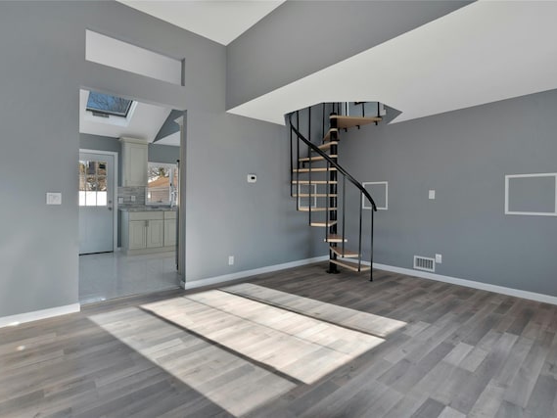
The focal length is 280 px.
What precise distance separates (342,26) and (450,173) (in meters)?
2.58

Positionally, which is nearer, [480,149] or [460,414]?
[460,414]

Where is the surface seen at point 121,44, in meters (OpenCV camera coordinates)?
(-2.18, -2.29, 3.91)

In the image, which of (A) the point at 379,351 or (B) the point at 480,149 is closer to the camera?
(A) the point at 379,351

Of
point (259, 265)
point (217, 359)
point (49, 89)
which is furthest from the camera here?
point (259, 265)

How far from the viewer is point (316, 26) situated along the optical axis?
9.19 ft

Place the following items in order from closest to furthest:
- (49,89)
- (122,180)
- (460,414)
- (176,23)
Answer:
(460,414)
(49,89)
(176,23)
(122,180)

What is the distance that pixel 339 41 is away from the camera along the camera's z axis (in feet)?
8.47

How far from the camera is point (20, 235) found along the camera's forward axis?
2.53 metres

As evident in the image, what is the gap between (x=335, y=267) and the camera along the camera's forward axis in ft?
14.7

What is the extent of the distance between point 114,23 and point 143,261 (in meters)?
3.69

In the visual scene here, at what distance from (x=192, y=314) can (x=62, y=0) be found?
10.8 feet

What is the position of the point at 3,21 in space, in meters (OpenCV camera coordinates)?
(-2.41, -1.64, 2.43)

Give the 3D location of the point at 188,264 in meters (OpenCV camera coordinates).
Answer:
(-1.17, 0.72, 3.65)

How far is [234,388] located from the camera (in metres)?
1.71

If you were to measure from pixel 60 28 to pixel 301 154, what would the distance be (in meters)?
3.50

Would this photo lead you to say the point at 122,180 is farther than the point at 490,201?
Yes

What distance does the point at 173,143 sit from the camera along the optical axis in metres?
6.57

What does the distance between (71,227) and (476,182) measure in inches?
188

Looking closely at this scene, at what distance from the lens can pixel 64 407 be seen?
1.51m

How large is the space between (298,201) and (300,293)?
4.90 ft

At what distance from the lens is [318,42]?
2.76 meters

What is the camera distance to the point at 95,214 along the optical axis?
19.1ft
